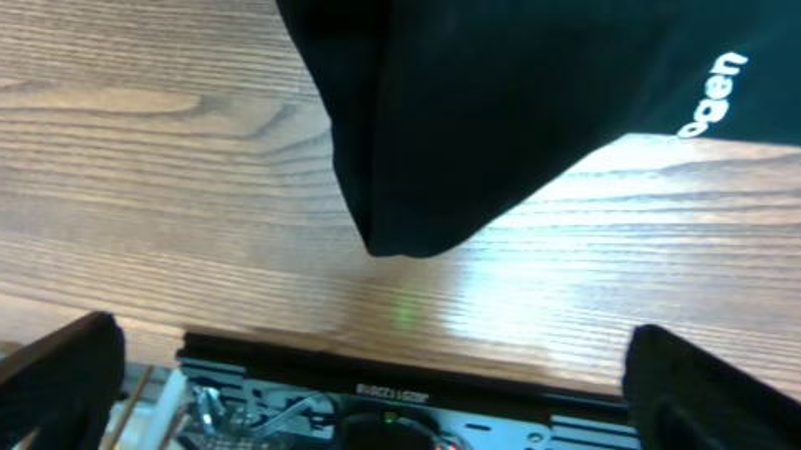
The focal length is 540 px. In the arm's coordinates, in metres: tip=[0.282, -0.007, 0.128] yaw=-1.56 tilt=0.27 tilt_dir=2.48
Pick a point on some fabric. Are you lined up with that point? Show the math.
Fabric: at (543, 4)
Spot straight below the gripper: (436, 34)
Offset right in the picture ≈ 0.035 m
Offset up in the picture ≈ 0.014 m
Picture right, in the arm's axes = (cos(yaw), sin(yaw)) = (cos(-1.56), sin(-1.56)) = (0.011, -1.000)
Picture up, in the arm's axes = (-sin(yaw), cos(yaw)) = (1.000, 0.011)
Move = offset right × picture right + offset up × picture up = 0.035 × (0.011, -1.000) + 0.014 × (1.000, 0.011) = (0.014, -0.035) m
Target = tip + move = (0.282, -0.007) + (0.014, -0.035) = (0.296, -0.042) m
Length of the move = √(0.014² + (-0.035)²) = 0.038 m
Lined up (within 0.02 m)? 0.038 ≥ 0.02, so no
